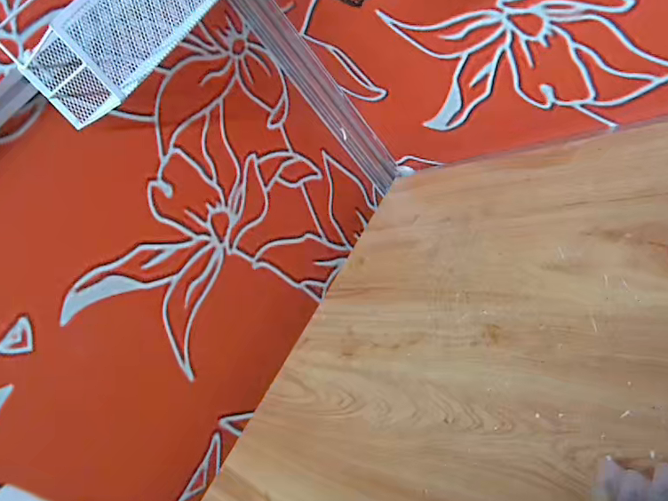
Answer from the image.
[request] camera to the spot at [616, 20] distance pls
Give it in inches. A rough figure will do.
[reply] 22 in
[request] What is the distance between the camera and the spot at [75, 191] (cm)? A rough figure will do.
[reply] 65 cm
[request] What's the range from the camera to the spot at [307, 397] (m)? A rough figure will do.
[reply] 0.67 m
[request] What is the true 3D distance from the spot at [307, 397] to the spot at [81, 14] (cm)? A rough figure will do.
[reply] 43 cm
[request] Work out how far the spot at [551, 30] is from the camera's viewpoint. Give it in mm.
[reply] 615 mm
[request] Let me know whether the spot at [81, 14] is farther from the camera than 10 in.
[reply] yep
